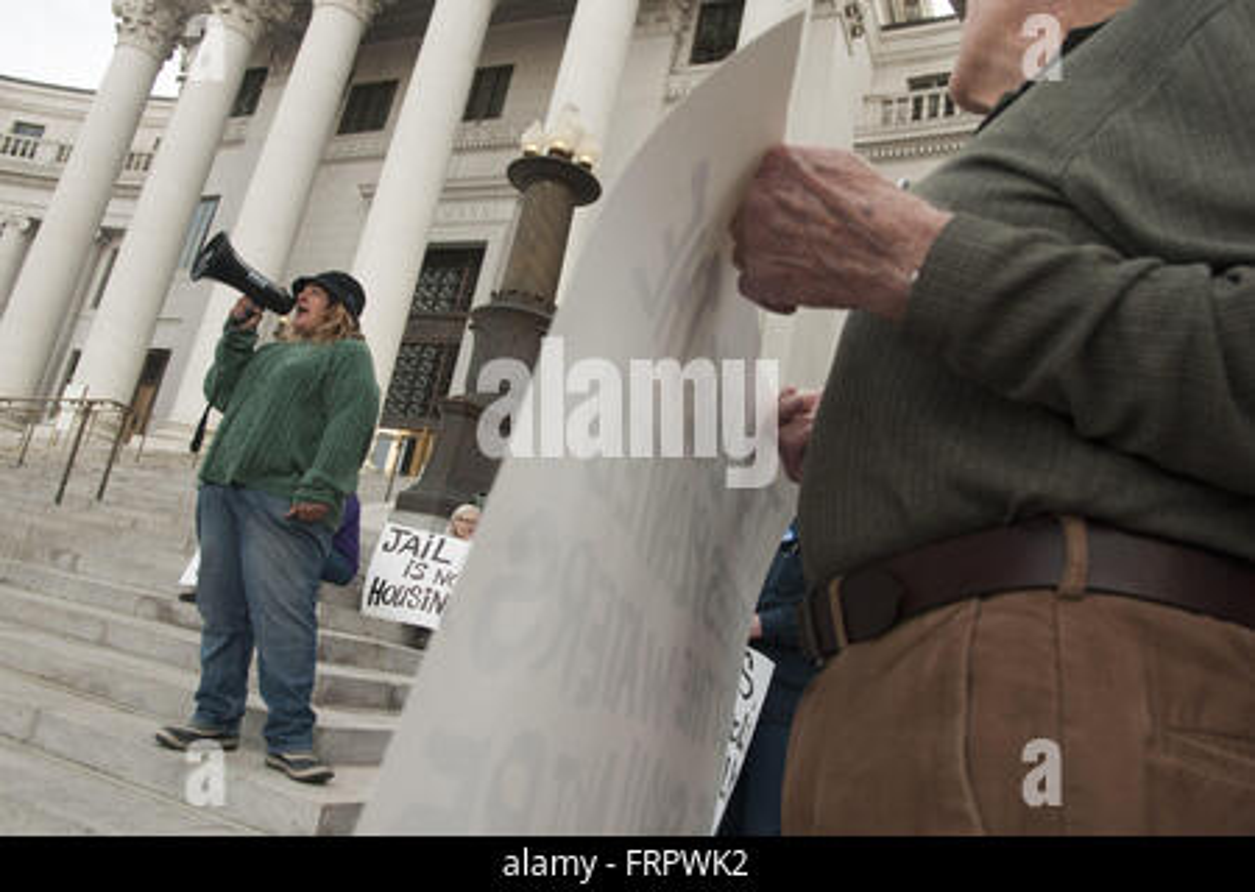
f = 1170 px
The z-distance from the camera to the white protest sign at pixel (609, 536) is 95.1 centimeters.
